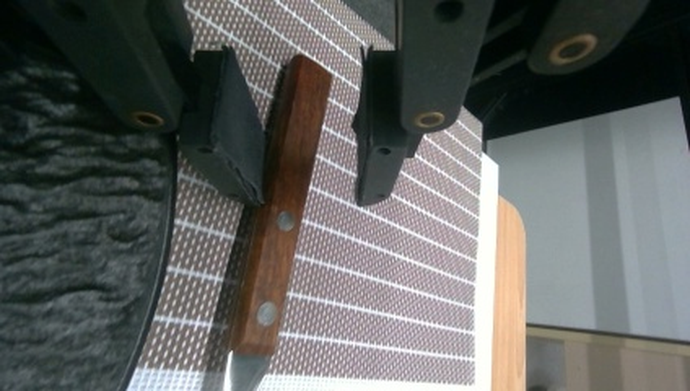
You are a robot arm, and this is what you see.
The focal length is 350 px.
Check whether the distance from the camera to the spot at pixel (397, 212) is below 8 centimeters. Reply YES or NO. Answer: NO
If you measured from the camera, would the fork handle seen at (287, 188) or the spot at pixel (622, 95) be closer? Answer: The fork handle seen at (287, 188)
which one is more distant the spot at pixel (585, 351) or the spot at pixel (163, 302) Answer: The spot at pixel (585, 351)
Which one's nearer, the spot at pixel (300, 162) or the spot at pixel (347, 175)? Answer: The spot at pixel (300, 162)
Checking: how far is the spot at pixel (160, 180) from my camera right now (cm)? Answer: 7.5 centimeters
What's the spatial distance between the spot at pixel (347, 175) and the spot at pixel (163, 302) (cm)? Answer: 8.0 centimeters
